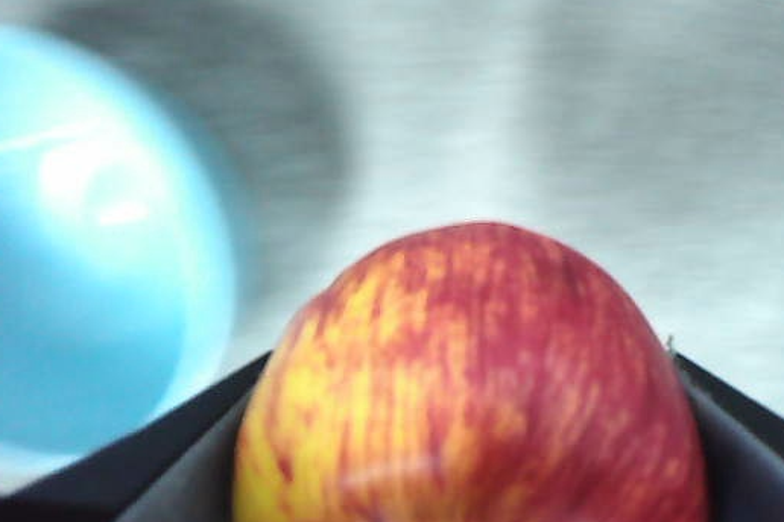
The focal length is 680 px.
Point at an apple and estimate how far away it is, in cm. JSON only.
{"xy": [473, 390], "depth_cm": 8.1}
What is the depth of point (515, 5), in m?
0.202
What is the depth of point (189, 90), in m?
0.221
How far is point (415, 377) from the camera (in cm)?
8.2
